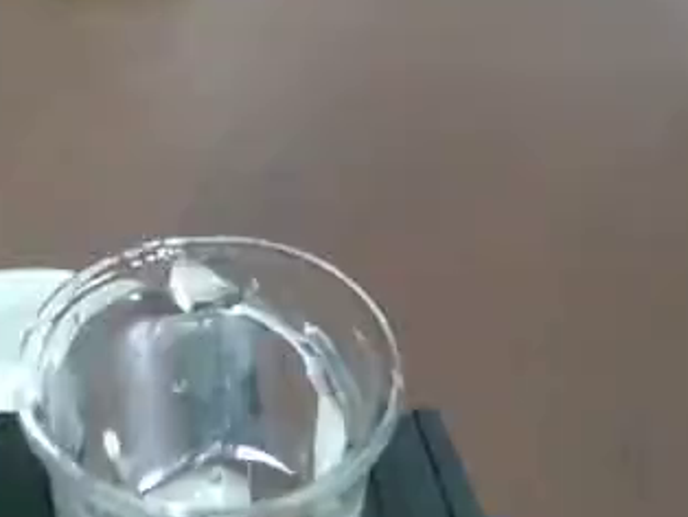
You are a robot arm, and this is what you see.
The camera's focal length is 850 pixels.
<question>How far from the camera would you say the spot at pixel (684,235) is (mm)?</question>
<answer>456</answer>
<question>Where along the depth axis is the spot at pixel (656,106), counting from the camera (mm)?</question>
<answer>515</answer>
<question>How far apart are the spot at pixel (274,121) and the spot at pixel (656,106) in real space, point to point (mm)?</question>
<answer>240</answer>
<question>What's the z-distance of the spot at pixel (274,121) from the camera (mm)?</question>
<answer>422</answer>
